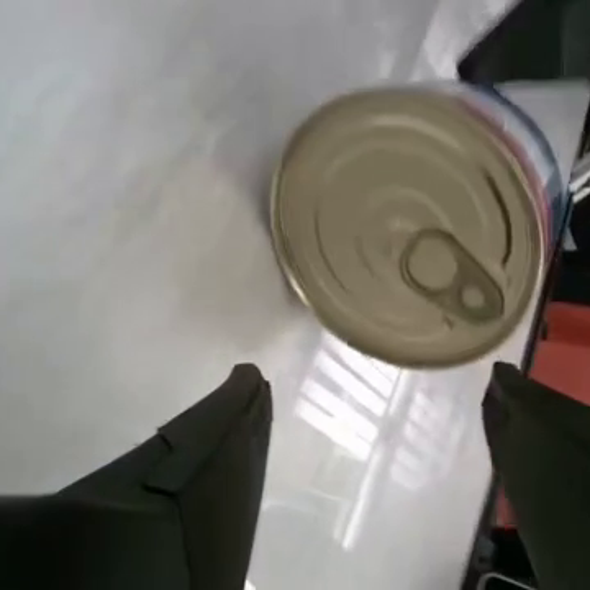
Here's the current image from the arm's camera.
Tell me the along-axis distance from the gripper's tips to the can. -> 4.4 centimetres
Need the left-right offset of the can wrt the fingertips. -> Right 1.5 centimetres
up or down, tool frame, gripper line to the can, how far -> Up 3.3 centimetres
